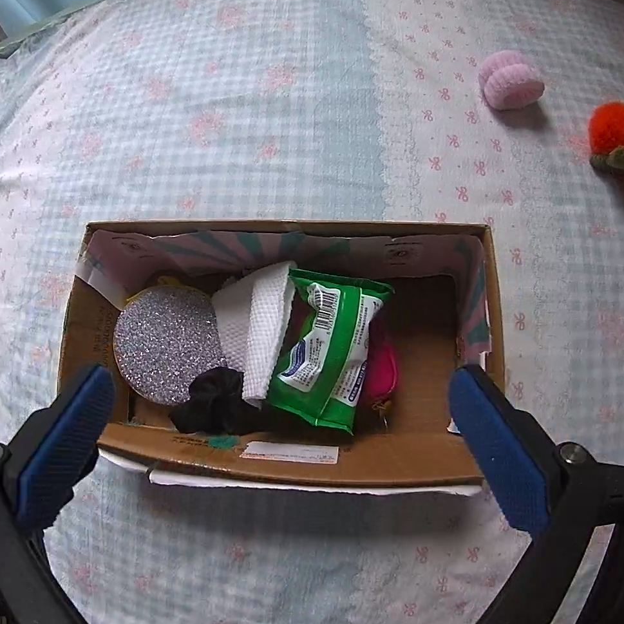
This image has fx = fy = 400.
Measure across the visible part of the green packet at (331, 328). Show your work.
Physical span ≈ 10.6 cm
Edges: (311, 422), (342, 277)
Apparent span = √((342 - 311)² + (422 - 277)²) = 148 px
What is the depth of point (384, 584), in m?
0.243
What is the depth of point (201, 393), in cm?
29.2
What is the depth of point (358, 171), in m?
0.384
